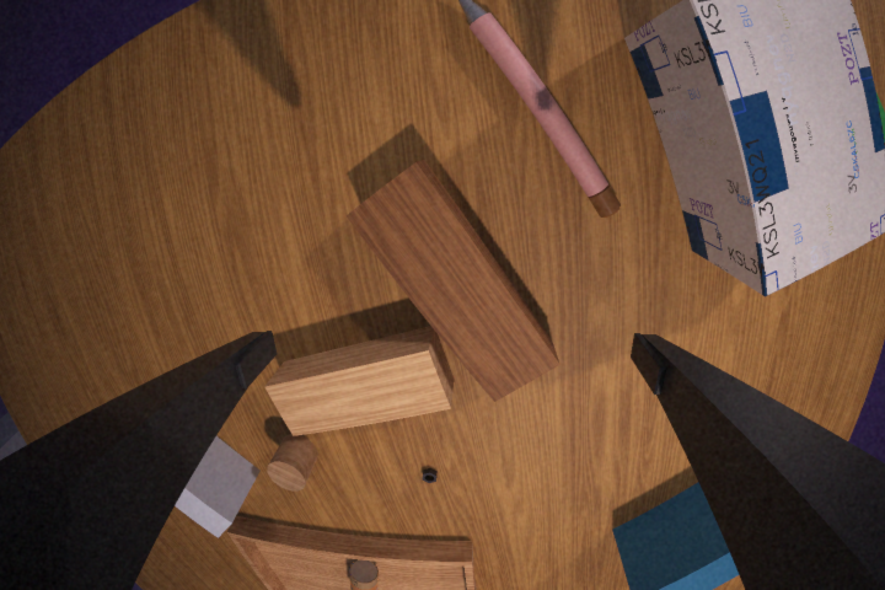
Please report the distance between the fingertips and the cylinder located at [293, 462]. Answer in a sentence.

That's about 7.5 inches.

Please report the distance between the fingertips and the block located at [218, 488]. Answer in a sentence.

That's about 9.8 inches.

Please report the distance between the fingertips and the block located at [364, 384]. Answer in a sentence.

That's about 4.5 inches.

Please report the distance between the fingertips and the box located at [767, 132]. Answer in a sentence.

That's about 5.3 inches.

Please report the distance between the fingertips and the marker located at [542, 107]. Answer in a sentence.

That's about 4.8 inches.

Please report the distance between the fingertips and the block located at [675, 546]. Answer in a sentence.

That's about 10.5 inches.

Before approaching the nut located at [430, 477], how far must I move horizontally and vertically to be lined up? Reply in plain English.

1.2 inches to the left and 6.2 inches down, then it's aligned.

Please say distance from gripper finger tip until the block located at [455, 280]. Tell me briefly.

3.2 inches.

